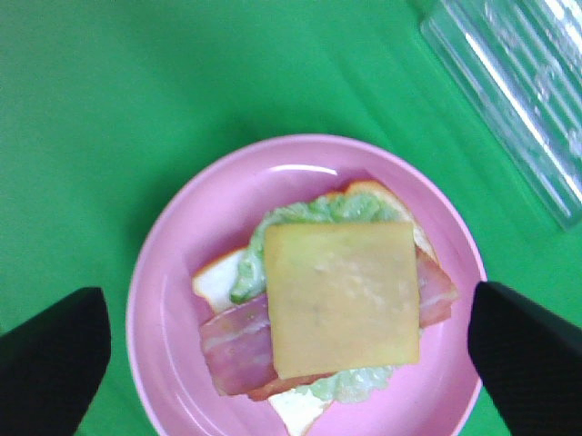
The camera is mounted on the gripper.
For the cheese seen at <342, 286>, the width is 0.084 metres.
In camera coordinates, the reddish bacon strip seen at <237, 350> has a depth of 0.243 metres.
